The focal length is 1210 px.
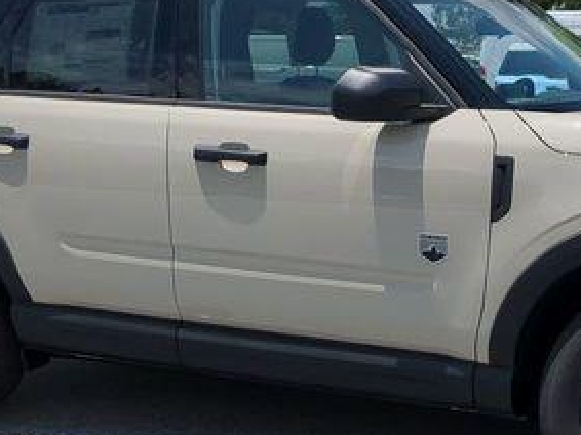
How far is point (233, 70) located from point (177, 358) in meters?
1.03

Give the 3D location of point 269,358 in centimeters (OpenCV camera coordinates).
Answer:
(-7, 48, 413)

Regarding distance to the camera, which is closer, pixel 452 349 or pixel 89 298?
pixel 452 349

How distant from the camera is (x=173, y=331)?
4319 millimetres

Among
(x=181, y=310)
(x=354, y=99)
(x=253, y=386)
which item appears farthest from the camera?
(x=253, y=386)

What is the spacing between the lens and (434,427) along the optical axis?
188 inches

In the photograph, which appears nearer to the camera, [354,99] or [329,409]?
[354,99]

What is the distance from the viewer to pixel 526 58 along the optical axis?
4141mm

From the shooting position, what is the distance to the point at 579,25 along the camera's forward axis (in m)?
20.2

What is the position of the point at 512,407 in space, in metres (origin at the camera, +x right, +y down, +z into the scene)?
(0.71, 0.61, 3.80)

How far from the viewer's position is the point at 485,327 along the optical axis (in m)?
3.72

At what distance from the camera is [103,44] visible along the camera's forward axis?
4500 mm

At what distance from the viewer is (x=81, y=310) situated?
454 centimetres

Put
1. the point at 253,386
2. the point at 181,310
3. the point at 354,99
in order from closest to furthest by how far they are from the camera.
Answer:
the point at 354,99 → the point at 181,310 → the point at 253,386

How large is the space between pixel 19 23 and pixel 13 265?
0.92m

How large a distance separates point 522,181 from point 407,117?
0.41 metres

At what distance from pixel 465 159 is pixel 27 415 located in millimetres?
2390

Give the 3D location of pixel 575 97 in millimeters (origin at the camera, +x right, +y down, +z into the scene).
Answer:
(974, -411, 4054)

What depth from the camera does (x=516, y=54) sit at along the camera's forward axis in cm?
412

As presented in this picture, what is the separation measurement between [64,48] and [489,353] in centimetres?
199

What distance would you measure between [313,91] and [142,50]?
708mm

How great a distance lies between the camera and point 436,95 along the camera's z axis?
12.5ft
